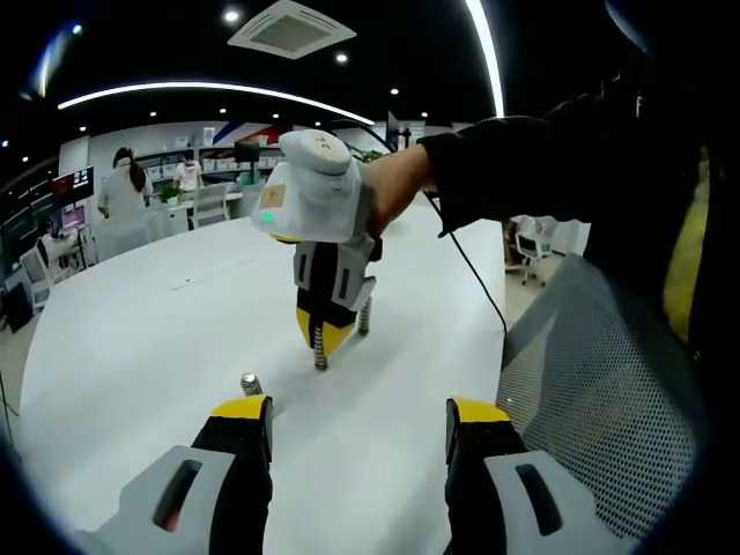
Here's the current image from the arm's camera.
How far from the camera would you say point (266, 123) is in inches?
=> The picture puts point (266, 123) at a depth of 187.5 in.
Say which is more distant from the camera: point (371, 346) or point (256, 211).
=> Looking at point (371, 346) and point (256, 211), the one further back is point (371, 346).
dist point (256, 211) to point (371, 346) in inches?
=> The vector from point (256, 211) to point (371, 346) has a length of 8.5 in.
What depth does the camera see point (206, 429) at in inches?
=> From where the picture was taken, point (206, 429) is about 2.6 in away.
